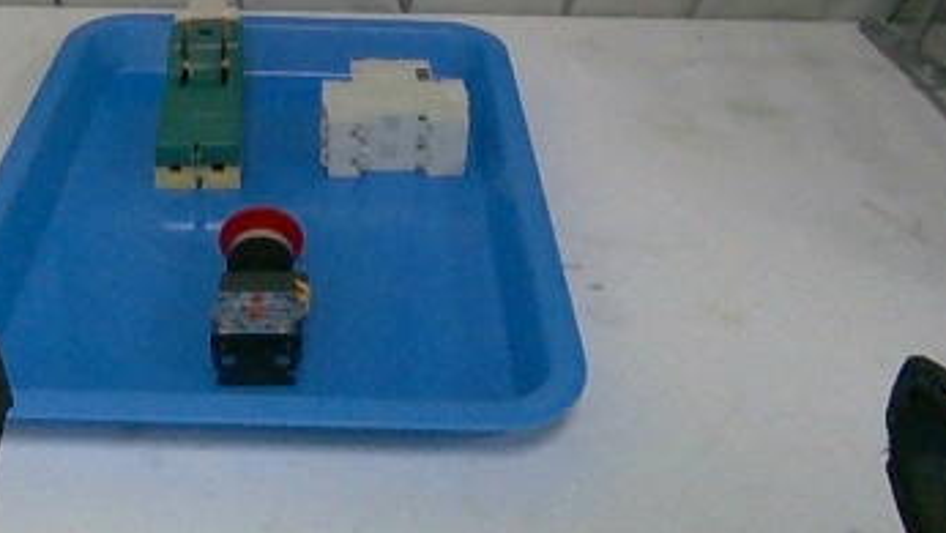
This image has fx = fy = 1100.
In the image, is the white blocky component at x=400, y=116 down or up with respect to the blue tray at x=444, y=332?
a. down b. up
b
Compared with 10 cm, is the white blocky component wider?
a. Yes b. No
b
